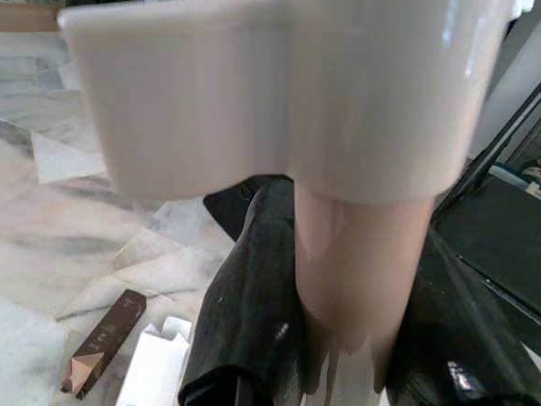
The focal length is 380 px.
- So is the spot at [230, 71] further from the camera than 13 cm, would you say?
- no
- What's the distance from my viewpoint to the spot at [171, 227]? Use a full sentence.
- Judging by eye, the spot at [171, 227] is 93.6 cm from the camera.
- Checking: how far is the spot at [150, 336] from my camera right now? Use a full sentence.
- The camera sees the spot at [150, 336] at a depth of 68.5 cm.
- Estimate how far from the lens the spot at [47, 358] is. Use a full sentence.
- From the viewpoint of this photo, the spot at [47, 358] is 65.2 cm away.
